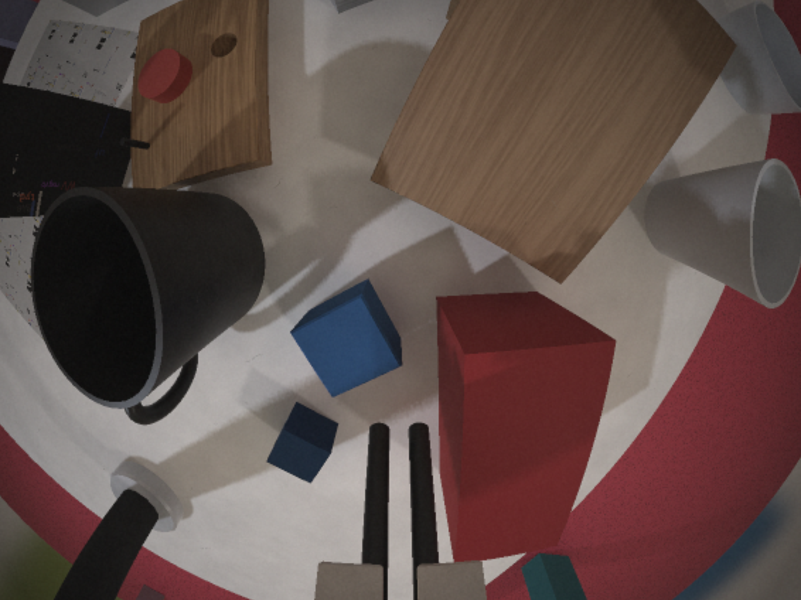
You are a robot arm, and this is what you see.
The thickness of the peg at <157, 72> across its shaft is 0.03 metres.
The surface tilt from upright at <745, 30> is 1 degree.
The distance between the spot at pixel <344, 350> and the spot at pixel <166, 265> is 0.09 metres.
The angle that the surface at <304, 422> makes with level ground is 90 degrees.
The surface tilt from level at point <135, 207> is 90 degrees.
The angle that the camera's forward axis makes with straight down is 14 degrees.
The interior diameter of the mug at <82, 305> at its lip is 0.09 metres.
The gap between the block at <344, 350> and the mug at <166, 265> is 0.03 metres.
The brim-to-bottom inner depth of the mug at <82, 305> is 0.10 metres.
